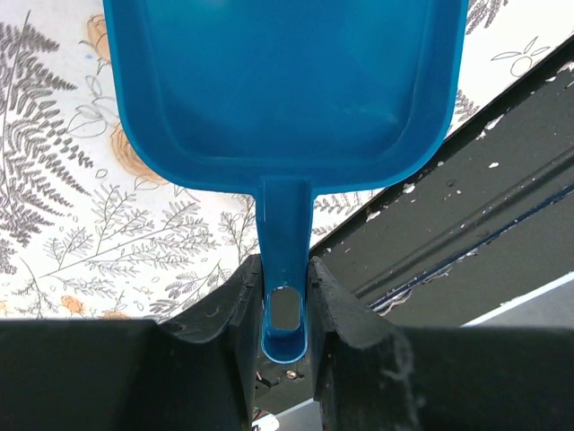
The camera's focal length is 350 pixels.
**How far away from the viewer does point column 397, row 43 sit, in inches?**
5.0in or so.

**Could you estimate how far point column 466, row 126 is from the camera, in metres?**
I'd say 0.172m.

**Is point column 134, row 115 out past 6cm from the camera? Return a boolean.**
true

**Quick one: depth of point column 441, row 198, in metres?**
Close to 0.195m.

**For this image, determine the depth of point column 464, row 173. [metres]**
0.185m, roughly.

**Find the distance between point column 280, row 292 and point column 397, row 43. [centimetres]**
~10.3cm

